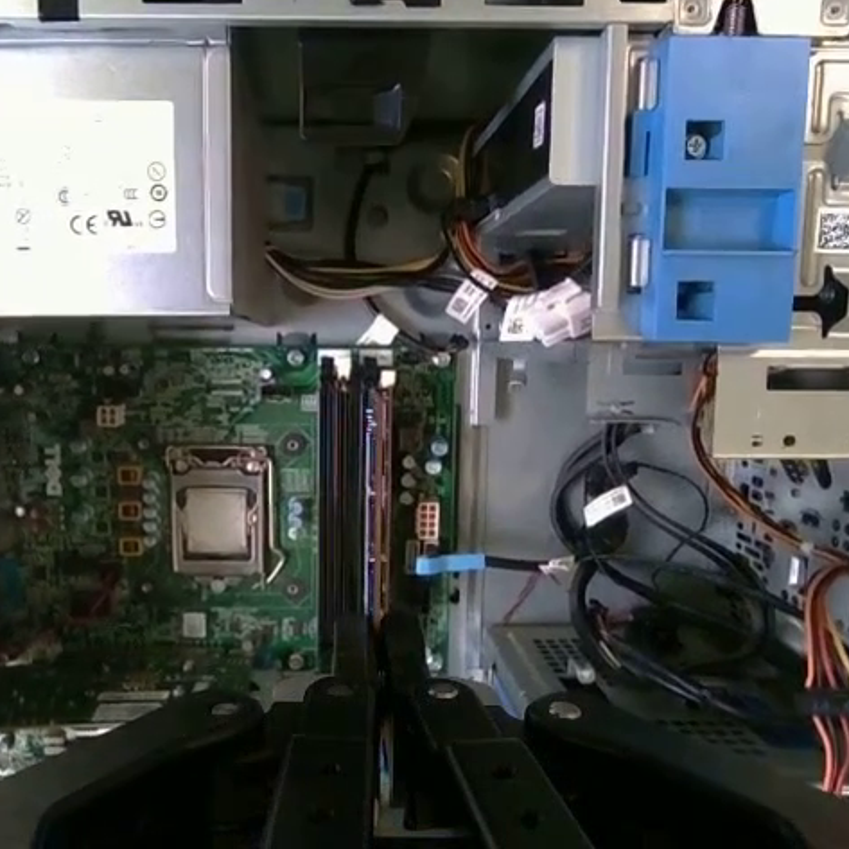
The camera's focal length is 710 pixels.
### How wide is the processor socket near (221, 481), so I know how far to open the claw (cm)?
Looks like 4.8 centimeters.

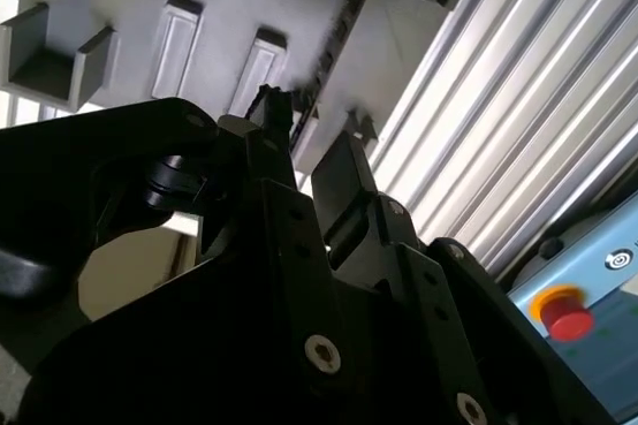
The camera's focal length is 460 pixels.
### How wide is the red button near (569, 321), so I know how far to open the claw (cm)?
Looks like 2.6 centimeters.

